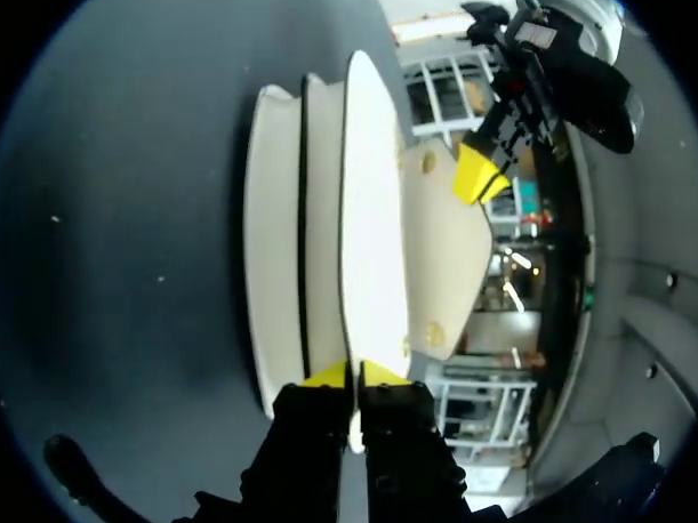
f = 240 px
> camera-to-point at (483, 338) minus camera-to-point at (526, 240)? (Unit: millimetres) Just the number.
622
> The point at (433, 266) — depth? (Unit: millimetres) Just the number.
178
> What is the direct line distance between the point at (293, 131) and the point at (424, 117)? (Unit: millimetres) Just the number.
3832
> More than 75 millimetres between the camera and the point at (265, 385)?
Yes.
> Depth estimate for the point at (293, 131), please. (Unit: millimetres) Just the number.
109
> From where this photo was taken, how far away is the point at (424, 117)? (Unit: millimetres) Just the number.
3077
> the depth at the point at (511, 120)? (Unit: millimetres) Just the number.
111
